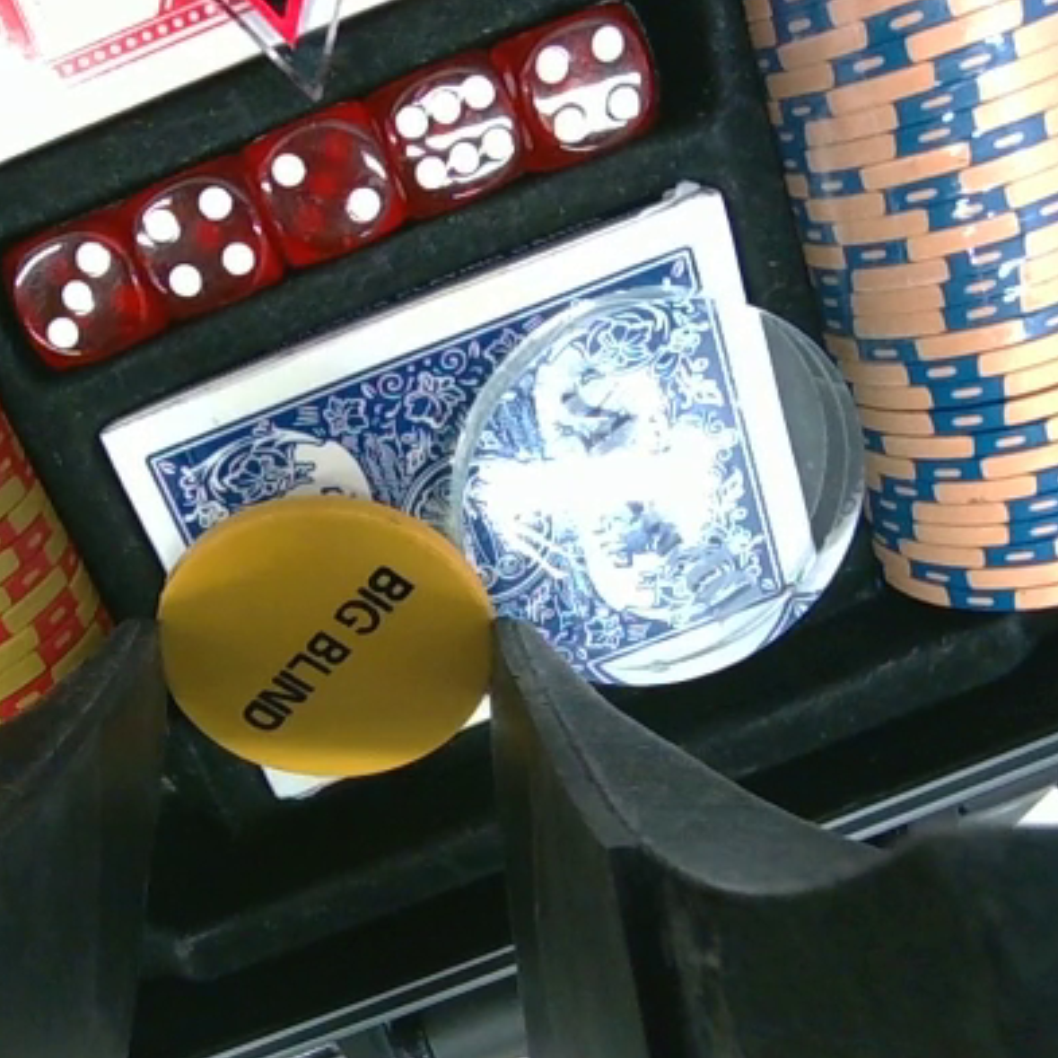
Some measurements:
Does the yellow disc at (324, 620) fit in 1 inch of space side to side? Return a boolean.
false

I want to know how far the yellow disc at (324, 620) is from the camera. In inches, please. Round it. Tell me briefly.
It's roughly 6 inches from the lens.

